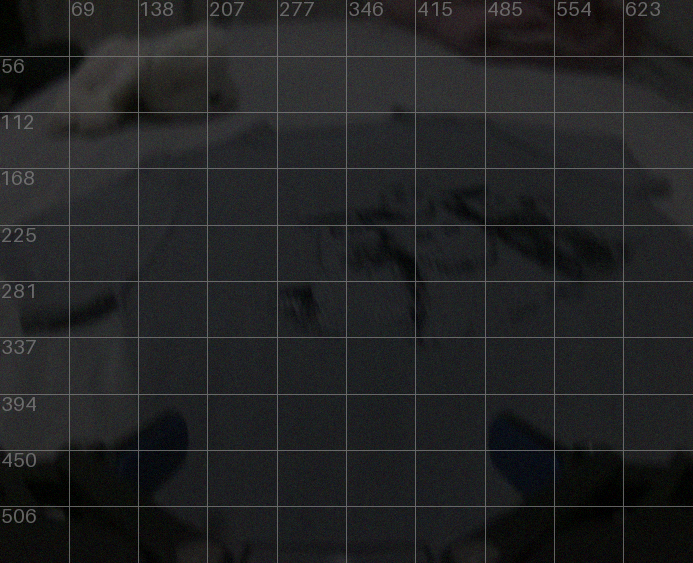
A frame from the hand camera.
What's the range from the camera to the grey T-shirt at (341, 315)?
I'd say 0.250 m.
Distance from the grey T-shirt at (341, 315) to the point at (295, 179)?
Estimated: 0.165 m.
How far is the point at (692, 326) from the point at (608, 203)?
It comes to 0.158 m.
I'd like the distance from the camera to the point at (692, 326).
It's roughly 0.247 m from the lens.
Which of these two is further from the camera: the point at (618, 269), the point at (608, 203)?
The point at (608, 203) is the more distant one.
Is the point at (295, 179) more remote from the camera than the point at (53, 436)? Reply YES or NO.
YES.
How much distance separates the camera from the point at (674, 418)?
Looks like 0.193 m.
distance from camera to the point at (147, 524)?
Its depth is about 0.061 m.
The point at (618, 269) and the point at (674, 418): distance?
Just about 0.127 m.
